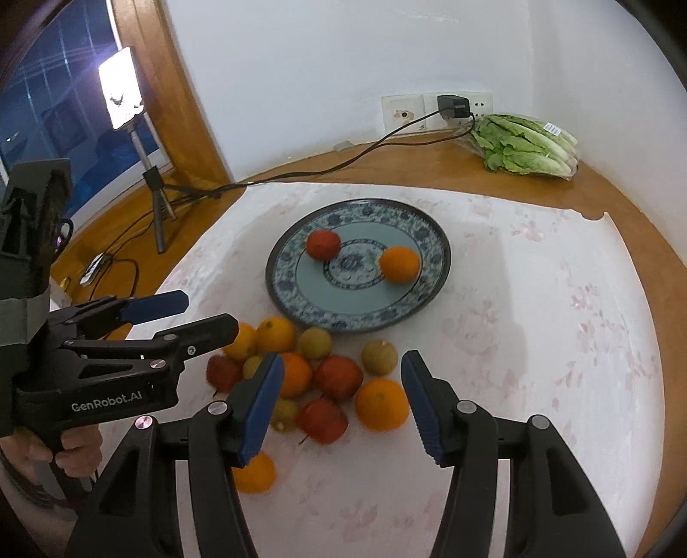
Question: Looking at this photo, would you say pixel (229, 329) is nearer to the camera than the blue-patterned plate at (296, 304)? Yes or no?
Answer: yes

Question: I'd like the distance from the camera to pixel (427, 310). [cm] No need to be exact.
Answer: about 21 cm

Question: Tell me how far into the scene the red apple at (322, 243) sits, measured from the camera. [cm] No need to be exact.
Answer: about 24 cm

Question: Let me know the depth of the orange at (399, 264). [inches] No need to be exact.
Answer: about 8 in

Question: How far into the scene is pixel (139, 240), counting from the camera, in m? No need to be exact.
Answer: about 0.44 m

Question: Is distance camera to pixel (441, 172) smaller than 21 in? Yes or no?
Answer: yes

